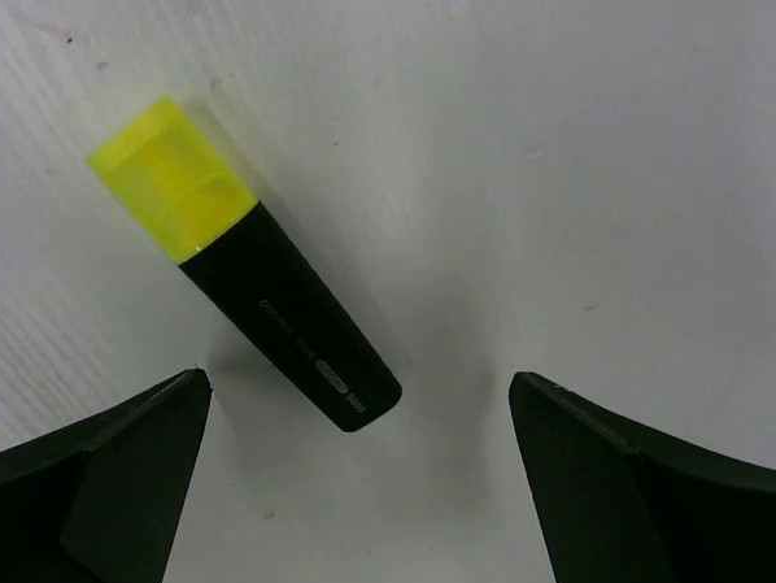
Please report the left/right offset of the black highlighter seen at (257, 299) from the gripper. I'd say 26 mm left.
